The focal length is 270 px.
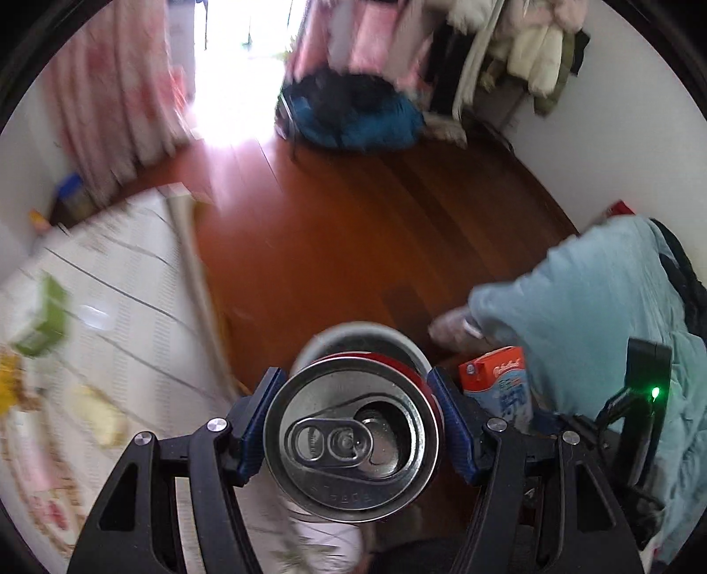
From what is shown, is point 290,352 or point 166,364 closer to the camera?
point 166,364

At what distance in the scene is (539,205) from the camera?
1.36m

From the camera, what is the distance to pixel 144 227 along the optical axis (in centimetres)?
27.0

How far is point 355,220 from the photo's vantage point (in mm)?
925

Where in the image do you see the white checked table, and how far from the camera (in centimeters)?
(123, 309), 22.4 centimeters

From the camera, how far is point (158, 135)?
0.78 m

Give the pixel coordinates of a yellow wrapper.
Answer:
(6,379)

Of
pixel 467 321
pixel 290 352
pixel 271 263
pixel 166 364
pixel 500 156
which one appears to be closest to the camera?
pixel 166 364

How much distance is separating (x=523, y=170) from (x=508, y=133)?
0.30 metres

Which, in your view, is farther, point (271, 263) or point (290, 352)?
point (271, 263)

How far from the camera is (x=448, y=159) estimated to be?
1.27 m

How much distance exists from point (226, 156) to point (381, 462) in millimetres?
1216

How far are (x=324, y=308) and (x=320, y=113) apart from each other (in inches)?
29.63

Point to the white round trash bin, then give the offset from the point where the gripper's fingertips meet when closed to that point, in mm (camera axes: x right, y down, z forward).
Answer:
(363, 333), offset (13, 24, 338)

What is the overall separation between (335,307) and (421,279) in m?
0.32

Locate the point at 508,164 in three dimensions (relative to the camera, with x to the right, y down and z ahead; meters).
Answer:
(1.047, -0.927, 1.477)

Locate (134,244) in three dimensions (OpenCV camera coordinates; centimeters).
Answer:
(-28.4, -7.0, 25.7)

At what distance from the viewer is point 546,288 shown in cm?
29.8

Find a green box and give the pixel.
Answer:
(42, 322)

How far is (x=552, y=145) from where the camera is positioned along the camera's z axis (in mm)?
1187

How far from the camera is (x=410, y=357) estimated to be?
488 mm

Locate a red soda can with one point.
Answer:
[351, 436]

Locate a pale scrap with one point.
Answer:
(102, 415)
